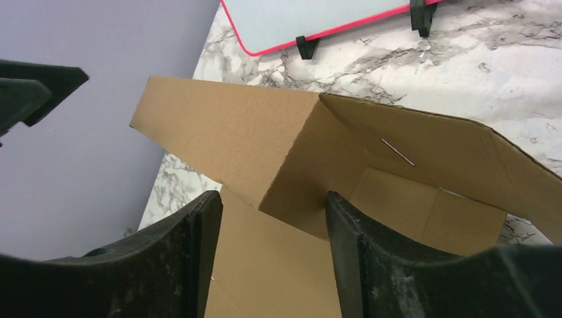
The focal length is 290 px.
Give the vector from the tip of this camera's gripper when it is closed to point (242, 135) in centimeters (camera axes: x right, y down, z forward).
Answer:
(-1.6, -3.2, 0.3)

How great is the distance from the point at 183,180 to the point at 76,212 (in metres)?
0.274

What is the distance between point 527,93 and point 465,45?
0.072 metres

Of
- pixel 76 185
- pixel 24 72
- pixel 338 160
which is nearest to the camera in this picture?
pixel 338 160

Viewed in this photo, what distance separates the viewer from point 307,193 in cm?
14.3

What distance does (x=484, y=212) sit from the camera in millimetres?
217

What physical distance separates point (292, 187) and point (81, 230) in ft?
2.326

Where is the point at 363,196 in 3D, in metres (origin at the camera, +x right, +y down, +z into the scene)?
(0.081, 0.036, 0.290)

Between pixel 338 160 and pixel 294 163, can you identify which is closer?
pixel 294 163

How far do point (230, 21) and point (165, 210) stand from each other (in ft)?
1.295

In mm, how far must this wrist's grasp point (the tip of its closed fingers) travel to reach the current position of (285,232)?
223

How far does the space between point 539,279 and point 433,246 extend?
0.777 ft

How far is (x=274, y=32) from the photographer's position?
0.414 meters

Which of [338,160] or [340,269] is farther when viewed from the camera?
[338,160]

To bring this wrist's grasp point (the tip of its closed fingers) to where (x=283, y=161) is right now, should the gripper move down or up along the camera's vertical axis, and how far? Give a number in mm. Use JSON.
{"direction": "up", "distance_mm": 18}

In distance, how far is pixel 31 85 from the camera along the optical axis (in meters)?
0.190

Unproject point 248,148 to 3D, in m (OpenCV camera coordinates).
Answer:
(-0.017, -0.006, 0.146)

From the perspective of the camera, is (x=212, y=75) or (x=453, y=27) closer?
(x=453, y=27)

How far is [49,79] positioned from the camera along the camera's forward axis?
10.36 inches

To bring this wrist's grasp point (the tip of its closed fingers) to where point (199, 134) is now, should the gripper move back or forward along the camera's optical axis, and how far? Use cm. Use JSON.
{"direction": "forward", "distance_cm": 3.6}

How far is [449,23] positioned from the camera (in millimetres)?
285

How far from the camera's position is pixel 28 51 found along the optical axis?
515 millimetres

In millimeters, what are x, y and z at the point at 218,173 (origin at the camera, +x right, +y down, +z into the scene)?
(-35, 7, 156)

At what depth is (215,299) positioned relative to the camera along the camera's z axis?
413 millimetres

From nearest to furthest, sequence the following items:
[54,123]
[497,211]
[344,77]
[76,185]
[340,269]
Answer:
[340,269] → [497,211] → [344,77] → [54,123] → [76,185]

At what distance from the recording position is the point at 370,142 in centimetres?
16.9

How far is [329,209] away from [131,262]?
0.091 metres
